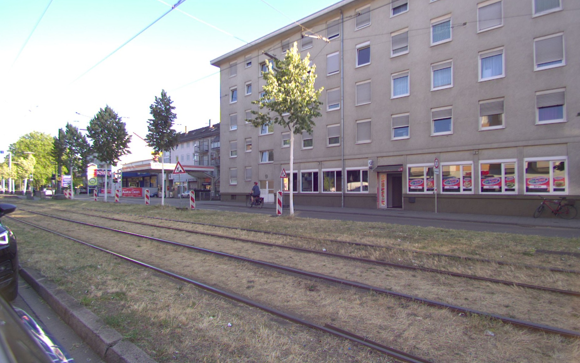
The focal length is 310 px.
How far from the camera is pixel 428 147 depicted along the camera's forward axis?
19.1 m

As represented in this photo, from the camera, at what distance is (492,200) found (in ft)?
55.7

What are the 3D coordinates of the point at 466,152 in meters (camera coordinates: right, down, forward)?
(10.16, -1.60, 17.82)

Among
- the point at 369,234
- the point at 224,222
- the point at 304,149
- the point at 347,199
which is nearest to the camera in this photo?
the point at 369,234

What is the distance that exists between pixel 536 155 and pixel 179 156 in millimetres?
63694

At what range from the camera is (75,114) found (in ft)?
57.7

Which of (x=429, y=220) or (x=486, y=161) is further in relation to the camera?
(x=486, y=161)

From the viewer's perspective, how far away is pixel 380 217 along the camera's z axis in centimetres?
1705

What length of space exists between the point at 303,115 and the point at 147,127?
37.8 feet

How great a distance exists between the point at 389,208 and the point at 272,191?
474 inches

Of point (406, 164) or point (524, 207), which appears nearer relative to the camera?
point (524, 207)

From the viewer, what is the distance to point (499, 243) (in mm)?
7254

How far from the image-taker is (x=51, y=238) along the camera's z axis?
8477 mm

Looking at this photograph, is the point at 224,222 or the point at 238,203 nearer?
the point at 224,222

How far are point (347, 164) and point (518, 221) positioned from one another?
35.9 ft

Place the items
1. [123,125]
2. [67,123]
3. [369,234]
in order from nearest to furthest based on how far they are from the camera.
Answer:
[369,234] < [123,125] < [67,123]

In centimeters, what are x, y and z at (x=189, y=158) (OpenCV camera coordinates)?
(-2131, -465, 6451)

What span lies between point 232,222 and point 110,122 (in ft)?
63.7

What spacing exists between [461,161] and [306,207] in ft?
35.5

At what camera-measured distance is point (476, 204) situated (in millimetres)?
17455

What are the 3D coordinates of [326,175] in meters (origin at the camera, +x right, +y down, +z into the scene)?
(3.48, -0.51, 29.24)

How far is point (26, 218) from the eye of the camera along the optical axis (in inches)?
610

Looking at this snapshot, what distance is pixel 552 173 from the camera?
1854 cm
